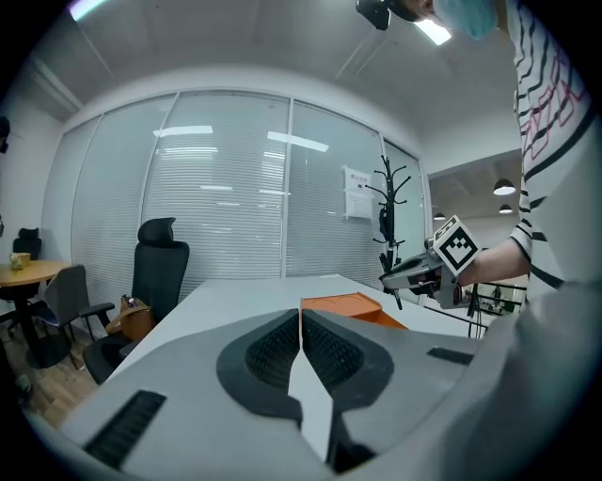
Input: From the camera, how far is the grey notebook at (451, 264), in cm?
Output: I can't see the grey notebook here.
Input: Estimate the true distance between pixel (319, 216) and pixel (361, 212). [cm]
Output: 45.1 cm
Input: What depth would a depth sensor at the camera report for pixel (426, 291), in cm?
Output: 24.4 cm
